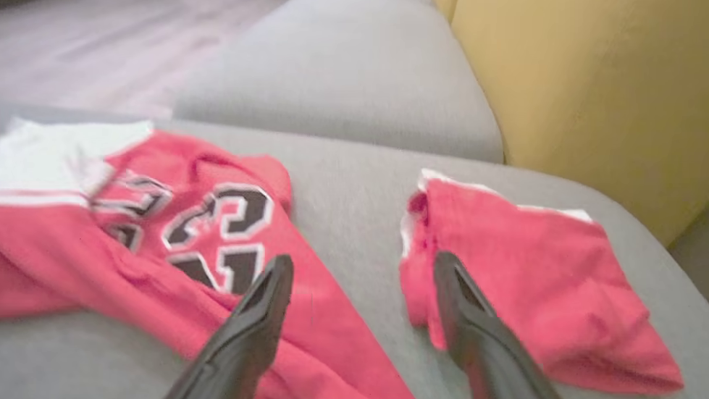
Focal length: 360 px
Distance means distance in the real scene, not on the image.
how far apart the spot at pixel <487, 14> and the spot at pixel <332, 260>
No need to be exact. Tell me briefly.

They're about 92 cm apart.

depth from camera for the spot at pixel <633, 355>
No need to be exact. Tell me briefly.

Its depth is about 19 cm.

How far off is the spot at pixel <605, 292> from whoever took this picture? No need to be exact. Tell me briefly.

Looks like 23 cm.

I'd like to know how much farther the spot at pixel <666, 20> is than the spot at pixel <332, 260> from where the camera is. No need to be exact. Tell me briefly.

15 cm farther.

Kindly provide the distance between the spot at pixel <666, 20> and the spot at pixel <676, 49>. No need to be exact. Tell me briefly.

About 4 cm apart.

